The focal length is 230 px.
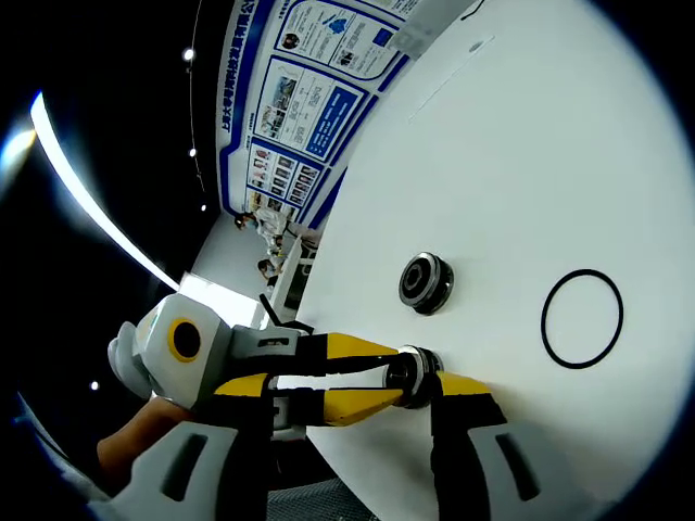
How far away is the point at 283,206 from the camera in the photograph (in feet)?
11.986

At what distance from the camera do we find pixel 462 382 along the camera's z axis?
0.086 metres

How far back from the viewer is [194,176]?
9.545 feet

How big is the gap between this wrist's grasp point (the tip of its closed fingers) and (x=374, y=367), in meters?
0.019

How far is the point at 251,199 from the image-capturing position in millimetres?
3610

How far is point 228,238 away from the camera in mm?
3988

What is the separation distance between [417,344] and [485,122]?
21.7 centimetres

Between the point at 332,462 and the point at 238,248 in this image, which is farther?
the point at 238,248

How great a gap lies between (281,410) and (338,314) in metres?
0.227

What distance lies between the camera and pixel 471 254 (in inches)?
5.63

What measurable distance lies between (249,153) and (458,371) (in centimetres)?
337.7

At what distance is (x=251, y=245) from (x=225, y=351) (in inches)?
172.32

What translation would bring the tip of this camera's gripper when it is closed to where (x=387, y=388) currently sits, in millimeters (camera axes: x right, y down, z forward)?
(19, 18, 12)

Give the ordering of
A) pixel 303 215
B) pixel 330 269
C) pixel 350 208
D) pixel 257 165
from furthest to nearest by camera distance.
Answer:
pixel 303 215
pixel 257 165
pixel 350 208
pixel 330 269

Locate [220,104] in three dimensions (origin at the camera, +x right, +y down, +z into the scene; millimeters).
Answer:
(-1576, -1977, 1901)

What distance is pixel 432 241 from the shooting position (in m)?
0.193

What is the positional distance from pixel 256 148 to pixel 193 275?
263.0 cm

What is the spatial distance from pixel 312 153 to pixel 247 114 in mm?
989

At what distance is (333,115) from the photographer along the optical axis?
2.032 metres

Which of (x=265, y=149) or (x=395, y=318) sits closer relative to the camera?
(x=395, y=318)

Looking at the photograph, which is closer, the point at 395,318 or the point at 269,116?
the point at 395,318

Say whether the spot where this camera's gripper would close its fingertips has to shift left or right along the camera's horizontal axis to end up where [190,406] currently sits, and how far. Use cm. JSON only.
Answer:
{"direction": "left", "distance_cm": 10.8}

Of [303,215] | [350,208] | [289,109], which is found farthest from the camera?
[303,215]

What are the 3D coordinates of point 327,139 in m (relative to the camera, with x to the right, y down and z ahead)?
(-0.283, -1.492, 2.345)

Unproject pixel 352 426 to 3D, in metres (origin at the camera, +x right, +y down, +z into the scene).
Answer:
(0.000, 0.151, 0.183)

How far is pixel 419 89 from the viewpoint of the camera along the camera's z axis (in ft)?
1.358

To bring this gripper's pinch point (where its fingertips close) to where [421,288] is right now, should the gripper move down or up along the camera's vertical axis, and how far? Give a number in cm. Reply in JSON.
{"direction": "up", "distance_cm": 4.8}
